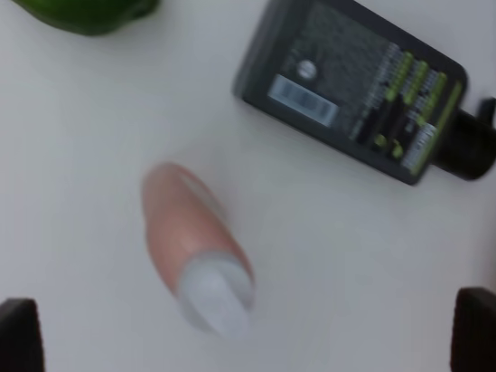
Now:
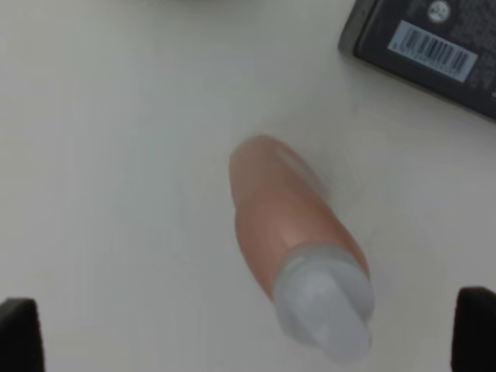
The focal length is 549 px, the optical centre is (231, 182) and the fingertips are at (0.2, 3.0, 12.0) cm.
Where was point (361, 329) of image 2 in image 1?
[243, 316]
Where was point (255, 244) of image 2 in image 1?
[161, 252]
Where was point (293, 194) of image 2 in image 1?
[192, 210]
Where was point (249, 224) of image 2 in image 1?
[156, 235]
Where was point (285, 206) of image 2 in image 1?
[185, 220]
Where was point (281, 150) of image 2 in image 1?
[184, 175]
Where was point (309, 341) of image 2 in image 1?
[206, 327]
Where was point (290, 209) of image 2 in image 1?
[190, 222]
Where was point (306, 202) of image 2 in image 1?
[203, 217]
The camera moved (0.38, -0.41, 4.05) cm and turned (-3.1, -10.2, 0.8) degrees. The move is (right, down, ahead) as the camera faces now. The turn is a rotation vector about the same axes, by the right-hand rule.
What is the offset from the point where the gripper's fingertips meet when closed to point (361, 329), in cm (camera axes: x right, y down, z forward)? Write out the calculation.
Same point in image 1: (243, 316)
Lens distortion: small
Without the rotation = (243, 316) rotated by (3.1, 10.2, -0.8) degrees = (343, 286)
Parallax in y = 286 - 329 = -43 px
Pixels from centre = 286 - 182 = 104 px
Depth = (focal length * move down - pixels from centre * move ahead) / parallax = (549 * (-0.41) - 104 * 4.05) / (-43) = (-225.09 - 421.2) / (-43) = -646.29 / (-43) = 15.0 cm
Right of the camera = (x - centre x) * depth / focal length = (361 - 231) * 15.0 / 549 = 3.6 cm
Down from the camera = (y - centre y) * depth / focal length = (329 - 182) * 15.0 / 549 = 4.0 cm
From the fingertips = (right, down, depth) - fingertips = (3.6, 4.0, 15.0) - (0.2, 3.0, 12.0) = (3.4, 1.0, 3.0) cm
Is that point where the fingertips would close? no
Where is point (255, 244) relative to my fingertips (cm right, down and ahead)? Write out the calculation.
Same point in image 1: (161, 252)
Lens distortion: small
Without the rotation = (161, 252) rotated by (3.1, 10.2, -0.8) degrees = (260, 222)
Parallax in y = 222 - 244 = -22 px
Pixels from centre = 222 - 182 = 40 px
Depth = (focal length * move down - pixels from centre * move ahead) / parallax = (549 * (-0.41) - 40 * 4.05) / (-22) = (-225.09 - 162) / (-22) = -387.09 / (-22) = 17.6 cm
Right of the camera = (x - centre x) * depth / focal length = (255 - 231) * 17.6 / 549 = 0.8 cm
Down from the camera = (y - centre y) * depth / focal length = (244 - 182) * 17.6 / 549 = 2.0 cm
From the fingertips = (right, down, depth) - fingertips = (0.8, 2.0, 17.6) - (0.2, 3.0, 12.0) = (0.6, -1.0, 5.6) cm
Is that point where the fingertips would close? no
